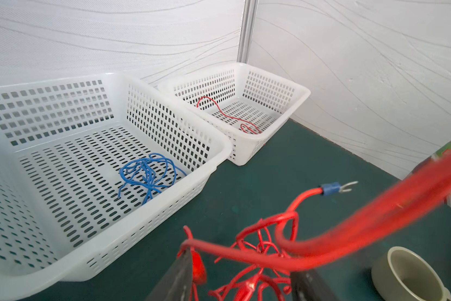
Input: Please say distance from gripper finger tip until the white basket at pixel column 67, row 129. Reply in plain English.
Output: I'd put it at 444 millimeters.
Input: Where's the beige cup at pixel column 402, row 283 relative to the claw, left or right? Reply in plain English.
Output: Right.
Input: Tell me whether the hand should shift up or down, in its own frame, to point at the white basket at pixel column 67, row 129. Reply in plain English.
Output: It's down.
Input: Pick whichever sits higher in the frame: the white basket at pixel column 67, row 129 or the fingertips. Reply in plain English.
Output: The white basket at pixel column 67, row 129 is higher in the frame.
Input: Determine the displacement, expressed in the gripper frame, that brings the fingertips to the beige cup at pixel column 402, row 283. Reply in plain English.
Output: Go 201 millimeters right, 144 millimeters down and 71 millimeters forward.
